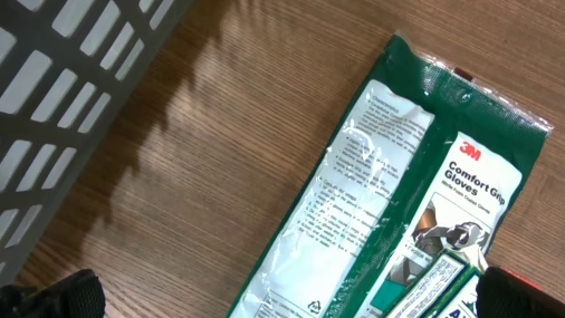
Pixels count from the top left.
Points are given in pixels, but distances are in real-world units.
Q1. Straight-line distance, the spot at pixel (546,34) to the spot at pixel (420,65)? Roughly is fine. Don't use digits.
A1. ten centimetres

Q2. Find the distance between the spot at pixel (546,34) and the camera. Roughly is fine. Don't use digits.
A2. twenty-seven centimetres

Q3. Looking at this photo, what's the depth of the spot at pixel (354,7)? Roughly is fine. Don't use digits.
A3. twenty-seven centimetres

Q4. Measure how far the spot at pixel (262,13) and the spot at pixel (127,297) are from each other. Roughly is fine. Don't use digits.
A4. twenty-two centimetres

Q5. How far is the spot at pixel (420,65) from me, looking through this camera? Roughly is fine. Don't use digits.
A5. twenty-six centimetres

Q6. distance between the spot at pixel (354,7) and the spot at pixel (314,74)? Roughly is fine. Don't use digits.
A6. six centimetres

